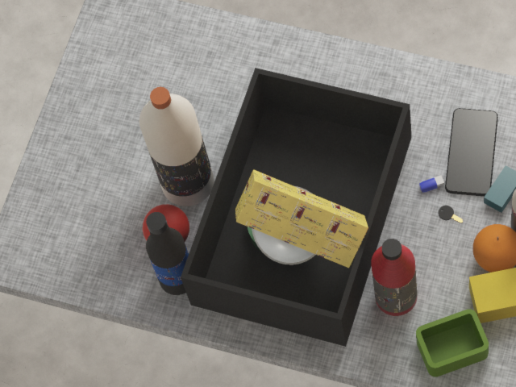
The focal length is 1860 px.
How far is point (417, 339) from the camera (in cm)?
288.2
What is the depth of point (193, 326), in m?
2.964
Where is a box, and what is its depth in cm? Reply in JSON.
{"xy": [301, 218], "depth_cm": 284.1}
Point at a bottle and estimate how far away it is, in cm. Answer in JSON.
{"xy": [176, 147], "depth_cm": 285.8}
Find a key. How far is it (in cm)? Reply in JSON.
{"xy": [448, 214], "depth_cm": 299.7}
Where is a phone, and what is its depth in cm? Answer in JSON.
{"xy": [471, 151], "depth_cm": 303.3}
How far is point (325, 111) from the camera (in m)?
3.057
